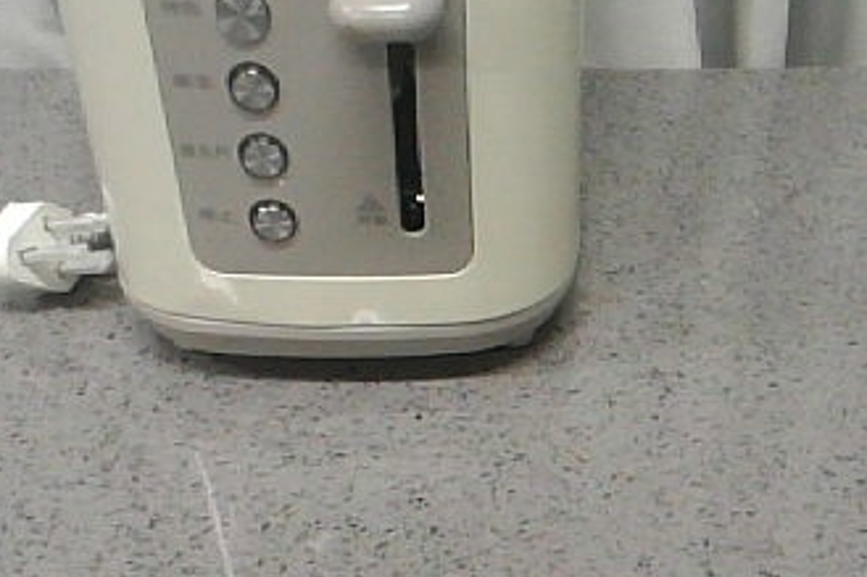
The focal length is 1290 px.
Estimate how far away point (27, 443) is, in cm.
39.5
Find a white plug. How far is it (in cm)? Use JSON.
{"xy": [35, 248], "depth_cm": 44.0}
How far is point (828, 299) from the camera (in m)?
0.471
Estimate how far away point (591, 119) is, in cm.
58.6
